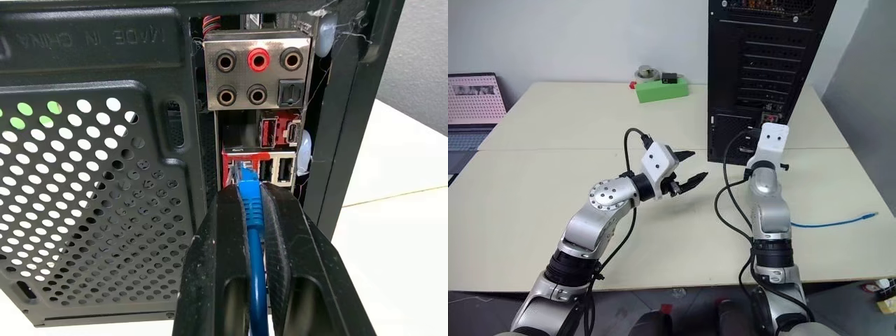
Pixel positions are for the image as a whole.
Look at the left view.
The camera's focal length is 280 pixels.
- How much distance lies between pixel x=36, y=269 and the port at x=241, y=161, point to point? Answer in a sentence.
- In the real scene, pixel x=36, y=269 and the port at x=241, y=161 are separated by 13.3 cm, point to point.
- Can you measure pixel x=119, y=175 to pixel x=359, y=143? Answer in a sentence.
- Measured in 3D, the distance from pixel x=119, y=175 to pixel x=359, y=143 is 10.9 cm.
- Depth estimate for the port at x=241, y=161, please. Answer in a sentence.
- Relative to the camera, the port at x=241, y=161 sits at a depth of 12.9 cm.
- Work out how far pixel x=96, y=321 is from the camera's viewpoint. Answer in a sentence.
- Pixel x=96, y=321 lies at roughly 19.2 cm from the camera.
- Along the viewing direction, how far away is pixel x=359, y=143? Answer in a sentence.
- The distance from the camera to pixel x=359, y=143 comes out to 12.5 cm.
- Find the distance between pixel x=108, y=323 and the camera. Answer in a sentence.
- Measured from the camera, pixel x=108, y=323 is 19.6 cm away.
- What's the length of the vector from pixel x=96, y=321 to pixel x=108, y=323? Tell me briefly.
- Straight-line distance, pixel x=96, y=321 to pixel x=108, y=323: 0.9 cm.
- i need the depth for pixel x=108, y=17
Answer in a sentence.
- The z-distance from the camera to pixel x=108, y=17 is 8.8 cm.
